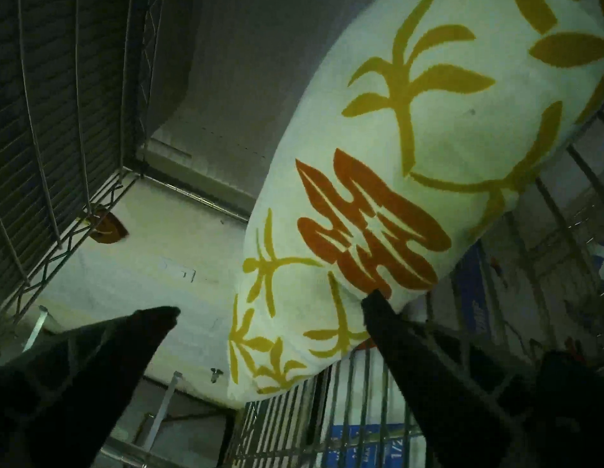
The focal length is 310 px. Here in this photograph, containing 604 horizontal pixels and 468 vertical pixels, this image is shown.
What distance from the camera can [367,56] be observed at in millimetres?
121

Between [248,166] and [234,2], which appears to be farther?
[248,166]

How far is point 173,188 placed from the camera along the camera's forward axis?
0.57 m

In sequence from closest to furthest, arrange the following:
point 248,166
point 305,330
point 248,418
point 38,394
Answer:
point 38,394
point 305,330
point 248,418
point 248,166

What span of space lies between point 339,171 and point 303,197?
27 mm

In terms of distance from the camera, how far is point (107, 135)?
429 millimetres

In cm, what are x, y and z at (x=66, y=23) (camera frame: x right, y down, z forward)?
(-23.0, -21.1, 24.4)

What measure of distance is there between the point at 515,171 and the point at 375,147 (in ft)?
0.16

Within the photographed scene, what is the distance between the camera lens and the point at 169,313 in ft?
0.35

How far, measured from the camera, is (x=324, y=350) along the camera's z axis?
0.609 feet

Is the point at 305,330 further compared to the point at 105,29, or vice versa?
the point at 105,29

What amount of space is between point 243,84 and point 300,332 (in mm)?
529

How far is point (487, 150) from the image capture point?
0.333ft

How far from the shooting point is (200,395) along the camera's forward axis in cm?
186.5

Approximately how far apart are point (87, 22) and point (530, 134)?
40.1 centimetres

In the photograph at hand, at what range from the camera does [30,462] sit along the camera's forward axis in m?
0.04

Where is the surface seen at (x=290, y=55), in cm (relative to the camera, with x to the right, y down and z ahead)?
(-1.5, -31.2, 51.9)

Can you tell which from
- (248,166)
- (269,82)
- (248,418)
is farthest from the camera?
(248,166)

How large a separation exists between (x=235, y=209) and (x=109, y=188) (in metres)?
0.24

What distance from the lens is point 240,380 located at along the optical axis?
0.21 m

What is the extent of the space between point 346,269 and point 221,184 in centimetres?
62.3

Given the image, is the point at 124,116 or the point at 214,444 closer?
the point at 124,116

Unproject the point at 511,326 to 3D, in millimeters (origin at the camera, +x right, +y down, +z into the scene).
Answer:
(199, 87, 282)
